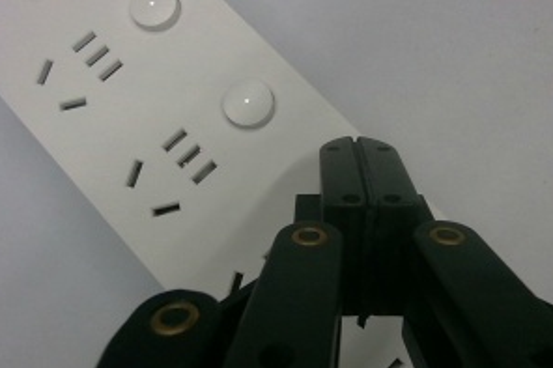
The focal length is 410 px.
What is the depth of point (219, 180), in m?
0.112
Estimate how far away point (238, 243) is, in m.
0.109
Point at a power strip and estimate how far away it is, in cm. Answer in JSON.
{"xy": [118, 109], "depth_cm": 11.7}
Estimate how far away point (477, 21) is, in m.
0.155
